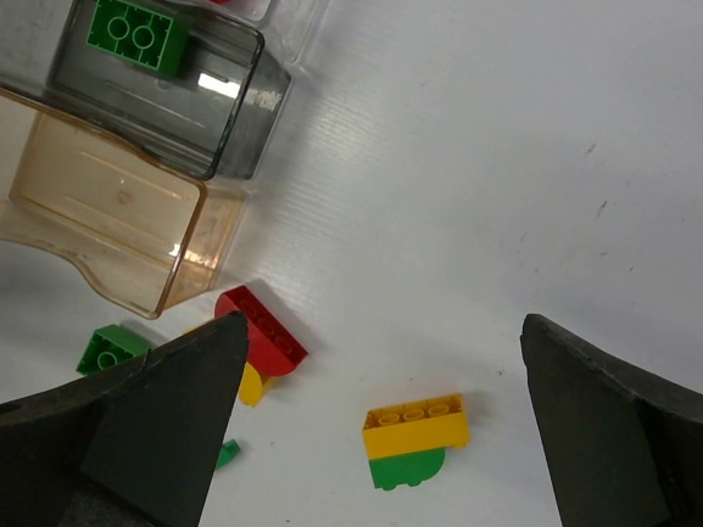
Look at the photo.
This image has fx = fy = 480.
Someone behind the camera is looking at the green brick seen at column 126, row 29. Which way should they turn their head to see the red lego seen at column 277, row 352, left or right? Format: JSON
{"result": "right"}

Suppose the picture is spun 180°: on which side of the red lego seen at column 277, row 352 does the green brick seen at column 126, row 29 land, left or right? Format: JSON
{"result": "right"}

